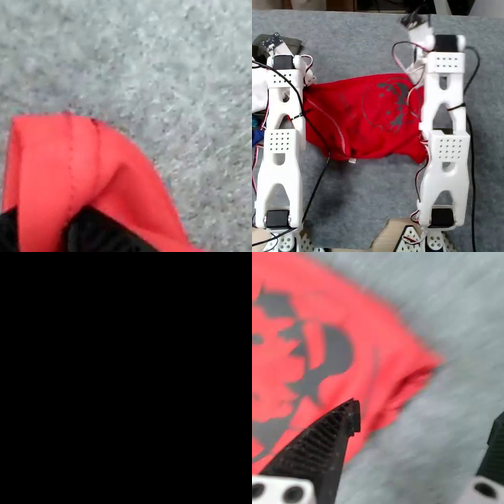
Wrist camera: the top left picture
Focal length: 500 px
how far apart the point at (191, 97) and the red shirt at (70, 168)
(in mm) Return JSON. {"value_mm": 34}
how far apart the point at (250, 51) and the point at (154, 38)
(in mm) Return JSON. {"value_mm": 24}
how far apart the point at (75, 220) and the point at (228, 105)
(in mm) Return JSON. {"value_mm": 46}
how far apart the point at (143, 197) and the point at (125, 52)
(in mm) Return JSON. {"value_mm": 35}
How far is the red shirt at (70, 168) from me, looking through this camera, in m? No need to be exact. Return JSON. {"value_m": 0.11}
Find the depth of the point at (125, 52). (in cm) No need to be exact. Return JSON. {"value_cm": 12}
